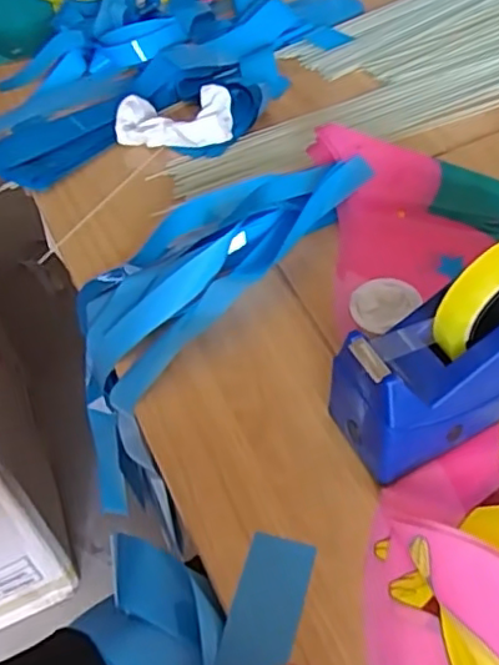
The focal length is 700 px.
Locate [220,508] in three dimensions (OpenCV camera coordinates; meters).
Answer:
(-0.017, 0.113, 0.470)

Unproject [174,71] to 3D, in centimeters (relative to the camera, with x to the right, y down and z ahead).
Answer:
(-8.5, -29.9, 78.2)

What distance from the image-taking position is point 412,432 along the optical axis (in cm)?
42.3

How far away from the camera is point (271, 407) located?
511 millimetres

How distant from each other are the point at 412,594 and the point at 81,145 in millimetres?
559

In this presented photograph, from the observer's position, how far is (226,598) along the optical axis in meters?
0.431

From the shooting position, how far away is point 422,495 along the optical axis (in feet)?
1.468

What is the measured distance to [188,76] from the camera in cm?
78.6

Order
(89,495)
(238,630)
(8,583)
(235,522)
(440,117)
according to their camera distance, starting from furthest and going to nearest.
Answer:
(89,495) → (8,583) → (440,117) → (235,522) → (238,630)

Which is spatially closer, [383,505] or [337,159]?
[383,505]

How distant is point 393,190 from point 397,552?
1.023ft

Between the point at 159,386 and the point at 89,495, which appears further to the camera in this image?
the point at 89,495

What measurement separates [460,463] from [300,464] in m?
0.109

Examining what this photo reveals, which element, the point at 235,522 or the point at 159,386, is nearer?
the point at 235,522

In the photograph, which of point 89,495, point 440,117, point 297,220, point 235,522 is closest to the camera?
point 235,522

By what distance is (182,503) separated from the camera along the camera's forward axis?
0.477 m

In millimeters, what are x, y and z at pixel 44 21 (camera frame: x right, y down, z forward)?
(-265, -405, 900)

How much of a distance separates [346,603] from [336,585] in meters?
0.012

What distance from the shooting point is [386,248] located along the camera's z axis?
1.941 ft

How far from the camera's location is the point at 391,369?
0.403m

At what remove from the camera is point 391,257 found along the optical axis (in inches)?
23.14

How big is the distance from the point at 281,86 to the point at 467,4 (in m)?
0.312

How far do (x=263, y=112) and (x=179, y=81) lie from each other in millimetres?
112
